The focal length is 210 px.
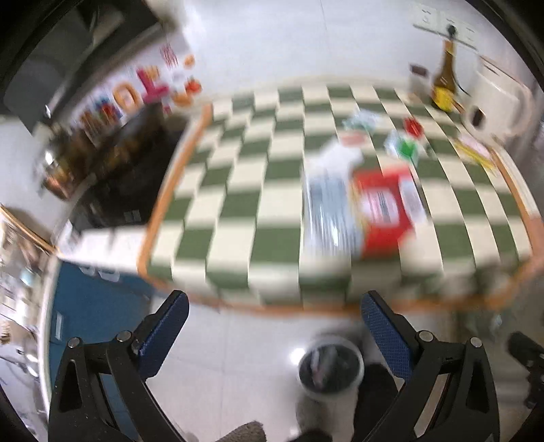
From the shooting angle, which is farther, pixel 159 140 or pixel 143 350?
pixel 159 140

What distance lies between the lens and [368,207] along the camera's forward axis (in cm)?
29.8

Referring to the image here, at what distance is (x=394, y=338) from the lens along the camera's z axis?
0.228ft

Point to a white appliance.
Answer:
[500, 102]

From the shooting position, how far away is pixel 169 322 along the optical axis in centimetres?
8.3

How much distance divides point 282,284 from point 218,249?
11.4cm

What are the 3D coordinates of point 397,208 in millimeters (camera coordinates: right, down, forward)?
(197, -38, 285)

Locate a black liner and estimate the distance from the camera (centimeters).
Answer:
[330, 372], 71.1 centimeters

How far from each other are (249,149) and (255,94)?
0.917 feet

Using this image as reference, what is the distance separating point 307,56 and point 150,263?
659mm

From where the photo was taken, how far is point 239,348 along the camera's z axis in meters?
0.944

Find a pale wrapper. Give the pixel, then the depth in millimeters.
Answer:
(328, 211), 310 millimeters

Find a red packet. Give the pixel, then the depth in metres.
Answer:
(384, 211), 0.288 metres

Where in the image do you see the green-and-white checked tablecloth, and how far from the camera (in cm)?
[238,190], 37.6 cm

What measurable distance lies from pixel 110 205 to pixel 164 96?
41.7cm

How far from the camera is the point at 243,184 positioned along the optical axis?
0.382 m

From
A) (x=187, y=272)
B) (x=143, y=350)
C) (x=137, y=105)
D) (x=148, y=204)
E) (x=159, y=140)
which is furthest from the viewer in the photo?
(x=137, y=105)

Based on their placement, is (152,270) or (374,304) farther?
(152,270)

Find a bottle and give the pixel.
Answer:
(445, 82)

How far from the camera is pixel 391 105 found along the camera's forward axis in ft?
1.438

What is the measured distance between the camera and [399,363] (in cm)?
6.2

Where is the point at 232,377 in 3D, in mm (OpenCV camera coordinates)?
(-211, 750, 868)

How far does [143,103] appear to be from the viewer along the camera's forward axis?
555 millimetres
